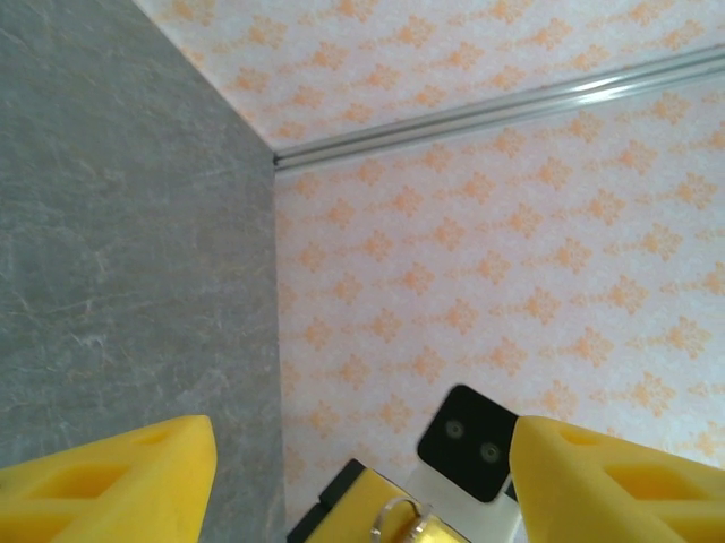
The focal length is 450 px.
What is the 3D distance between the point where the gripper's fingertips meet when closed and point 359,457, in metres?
0.666

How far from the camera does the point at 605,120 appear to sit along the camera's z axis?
0.724 meters

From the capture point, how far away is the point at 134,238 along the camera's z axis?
1.410ft

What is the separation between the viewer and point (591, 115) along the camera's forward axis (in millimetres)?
733

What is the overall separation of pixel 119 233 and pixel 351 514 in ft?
1.221

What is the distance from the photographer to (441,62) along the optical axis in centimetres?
66.4

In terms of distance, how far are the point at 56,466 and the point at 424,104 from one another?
77.5 cm

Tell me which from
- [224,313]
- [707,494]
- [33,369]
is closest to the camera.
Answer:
[707,494]

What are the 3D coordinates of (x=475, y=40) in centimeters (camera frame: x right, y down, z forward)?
(16.7, -33.0, 62.6)

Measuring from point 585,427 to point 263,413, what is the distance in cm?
45.9

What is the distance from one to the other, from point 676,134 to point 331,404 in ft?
2.293

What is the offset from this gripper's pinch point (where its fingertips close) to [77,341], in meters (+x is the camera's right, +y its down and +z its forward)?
(-0.223, 0.020, 0.258)

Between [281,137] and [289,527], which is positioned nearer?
[289,527]

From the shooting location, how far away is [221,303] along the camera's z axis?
56.0 cm

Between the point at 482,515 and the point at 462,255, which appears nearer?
the point at 482,515

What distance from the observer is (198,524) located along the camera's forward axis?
87 millimetres

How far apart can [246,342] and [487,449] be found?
0.458 metres

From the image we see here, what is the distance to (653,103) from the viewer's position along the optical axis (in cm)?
71.0

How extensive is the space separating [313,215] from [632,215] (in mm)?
530

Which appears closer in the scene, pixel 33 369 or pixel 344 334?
pixel 33 369

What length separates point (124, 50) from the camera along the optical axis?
454 mm

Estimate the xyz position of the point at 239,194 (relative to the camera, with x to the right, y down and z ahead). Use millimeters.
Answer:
(-172, -115, 651)

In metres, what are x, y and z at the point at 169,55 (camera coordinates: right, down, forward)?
(-0.226, -0.261, 0.531)

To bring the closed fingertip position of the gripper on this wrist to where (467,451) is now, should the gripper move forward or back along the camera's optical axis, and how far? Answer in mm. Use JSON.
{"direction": "forward", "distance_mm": 106}

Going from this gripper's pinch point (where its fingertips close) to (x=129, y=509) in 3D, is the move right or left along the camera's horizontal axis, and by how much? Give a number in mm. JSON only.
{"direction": "left", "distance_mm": 33}

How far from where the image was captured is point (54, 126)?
1.180ft

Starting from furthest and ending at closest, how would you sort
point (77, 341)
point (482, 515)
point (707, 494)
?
point (77, 341) → point (482, 515) → point (707, 494)
